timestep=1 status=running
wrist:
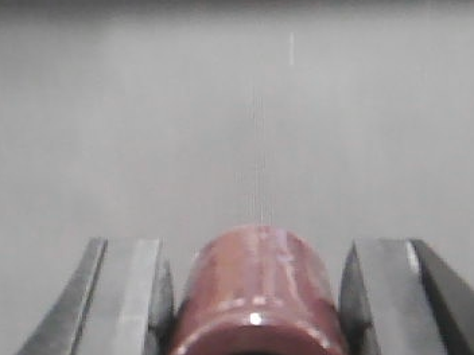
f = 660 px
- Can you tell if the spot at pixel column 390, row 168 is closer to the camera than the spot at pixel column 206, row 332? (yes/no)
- no
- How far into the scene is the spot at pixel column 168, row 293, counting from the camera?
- 105 millimetres
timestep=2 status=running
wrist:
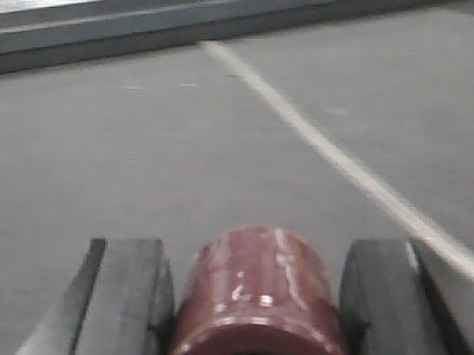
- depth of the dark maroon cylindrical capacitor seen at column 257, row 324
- 90 millimetres
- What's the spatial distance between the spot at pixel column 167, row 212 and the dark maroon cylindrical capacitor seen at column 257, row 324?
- 703 millimetres
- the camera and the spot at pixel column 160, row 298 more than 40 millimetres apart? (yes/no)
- yes
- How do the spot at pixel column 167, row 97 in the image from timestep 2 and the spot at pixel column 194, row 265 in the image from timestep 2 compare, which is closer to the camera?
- the spot at pixel column 194, row 265 in the image from timestep 2
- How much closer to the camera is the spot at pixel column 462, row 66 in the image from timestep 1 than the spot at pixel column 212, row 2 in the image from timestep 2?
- 468 millimetres
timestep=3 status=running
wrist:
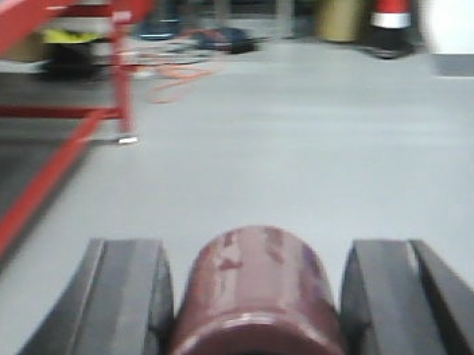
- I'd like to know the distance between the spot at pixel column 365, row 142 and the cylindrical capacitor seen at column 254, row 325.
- 2410 millimetres
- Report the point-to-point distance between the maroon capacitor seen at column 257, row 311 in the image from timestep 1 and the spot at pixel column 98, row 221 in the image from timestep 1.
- 534 millimetres
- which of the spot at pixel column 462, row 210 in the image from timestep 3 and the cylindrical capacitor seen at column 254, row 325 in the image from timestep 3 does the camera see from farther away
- the spot at pixel column 462, row 210 in the image from timestep 3
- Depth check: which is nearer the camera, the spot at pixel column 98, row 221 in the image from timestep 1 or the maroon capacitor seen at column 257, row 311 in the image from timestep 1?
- the maroon capacitor seen at column 257, row 311 in the image from timestep 1
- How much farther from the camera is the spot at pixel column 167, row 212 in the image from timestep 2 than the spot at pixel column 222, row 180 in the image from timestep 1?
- 138 millimetres
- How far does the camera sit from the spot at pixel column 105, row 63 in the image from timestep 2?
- 1256 millimetres
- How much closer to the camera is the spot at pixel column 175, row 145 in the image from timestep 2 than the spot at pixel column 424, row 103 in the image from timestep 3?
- 1782 millimetres
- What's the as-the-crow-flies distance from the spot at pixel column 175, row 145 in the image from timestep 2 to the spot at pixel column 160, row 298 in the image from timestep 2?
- 809 millimetres
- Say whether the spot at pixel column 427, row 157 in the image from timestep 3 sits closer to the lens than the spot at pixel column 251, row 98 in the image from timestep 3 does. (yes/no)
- yes
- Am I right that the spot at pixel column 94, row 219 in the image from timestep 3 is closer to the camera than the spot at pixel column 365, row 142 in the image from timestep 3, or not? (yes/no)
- yes
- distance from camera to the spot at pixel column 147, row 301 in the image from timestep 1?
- 98 millimetres
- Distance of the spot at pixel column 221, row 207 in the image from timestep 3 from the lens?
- 2178 millimetres
